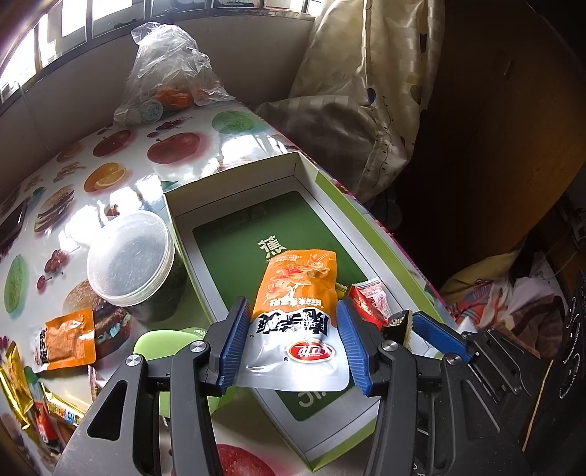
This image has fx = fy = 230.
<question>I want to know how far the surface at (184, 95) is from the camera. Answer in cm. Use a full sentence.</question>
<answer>Measured from the camera, the surface at (184, 95) is 31.2 cm away.</answer>
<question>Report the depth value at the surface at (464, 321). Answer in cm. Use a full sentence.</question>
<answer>From where the picture was taken, the surface at (464, 321) is about 16.8 cm away.</answer>
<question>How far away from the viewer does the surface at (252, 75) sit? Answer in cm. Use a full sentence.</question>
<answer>The range from the camera to the surface at (252, 75) is 47.2 cm.</answer>
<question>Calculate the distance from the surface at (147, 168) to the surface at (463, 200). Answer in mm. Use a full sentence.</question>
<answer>As the crow flies, the surface at (147, 168) to the surface at (463, 200) is 882 mm.</answer>
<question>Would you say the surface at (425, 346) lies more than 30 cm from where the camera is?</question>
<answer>no</answer>
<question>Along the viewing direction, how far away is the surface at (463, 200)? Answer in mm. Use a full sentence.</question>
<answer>From the viewpoint of this photo, the surface at (463, 200) is 614 mm away.</answer>
